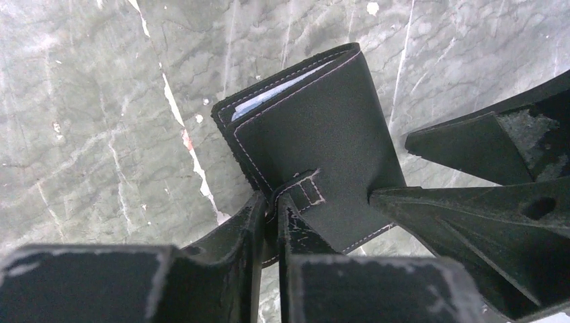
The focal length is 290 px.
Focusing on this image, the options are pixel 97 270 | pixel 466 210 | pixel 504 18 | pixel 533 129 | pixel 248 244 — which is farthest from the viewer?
pixel 504 18

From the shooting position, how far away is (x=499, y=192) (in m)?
0.106

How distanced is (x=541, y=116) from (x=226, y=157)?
0.148 m

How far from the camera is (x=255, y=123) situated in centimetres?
13.6

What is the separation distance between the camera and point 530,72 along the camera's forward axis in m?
0.221

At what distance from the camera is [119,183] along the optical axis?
13.8cm

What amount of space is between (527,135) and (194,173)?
162 millimetres

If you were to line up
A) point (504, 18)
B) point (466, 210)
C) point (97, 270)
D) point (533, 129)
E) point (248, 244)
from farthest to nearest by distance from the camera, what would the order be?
point (504, 18) > point (533, 129) > point (466, 210) > point (248, 244) > point (97, 270)

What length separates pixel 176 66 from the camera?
0.132 meters

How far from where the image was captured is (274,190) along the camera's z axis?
0.483 feet

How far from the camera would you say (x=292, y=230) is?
0.306ft

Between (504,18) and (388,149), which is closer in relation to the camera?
(388,149)

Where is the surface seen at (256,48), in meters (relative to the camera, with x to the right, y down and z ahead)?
(-0.014, -0.056, 0.143)

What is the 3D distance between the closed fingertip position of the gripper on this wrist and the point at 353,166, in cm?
4.6

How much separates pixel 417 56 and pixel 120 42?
0.536 ft

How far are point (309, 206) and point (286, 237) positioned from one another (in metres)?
0.069

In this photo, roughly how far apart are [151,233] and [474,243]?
0.151 meters

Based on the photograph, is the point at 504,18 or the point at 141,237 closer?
the point at 141,237

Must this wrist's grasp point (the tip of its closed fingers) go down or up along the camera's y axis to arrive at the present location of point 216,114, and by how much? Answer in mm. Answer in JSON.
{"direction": "up", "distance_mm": 40}

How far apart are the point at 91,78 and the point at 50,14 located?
26 millimetres

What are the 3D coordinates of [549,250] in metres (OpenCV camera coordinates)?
(0.096, 0.031, 0.103)

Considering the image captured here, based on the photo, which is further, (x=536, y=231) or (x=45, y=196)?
(x=45, y=196)

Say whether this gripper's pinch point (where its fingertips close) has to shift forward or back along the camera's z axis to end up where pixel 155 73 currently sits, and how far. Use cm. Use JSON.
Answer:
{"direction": "back", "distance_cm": 1.9}

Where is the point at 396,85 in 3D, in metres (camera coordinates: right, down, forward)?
(0.070, -0.048, 0.179)

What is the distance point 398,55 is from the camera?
0.173 m

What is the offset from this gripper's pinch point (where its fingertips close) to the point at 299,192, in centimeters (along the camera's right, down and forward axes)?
(1.4, -0.2, 0.0)

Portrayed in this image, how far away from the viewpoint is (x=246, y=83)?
0.146 metres
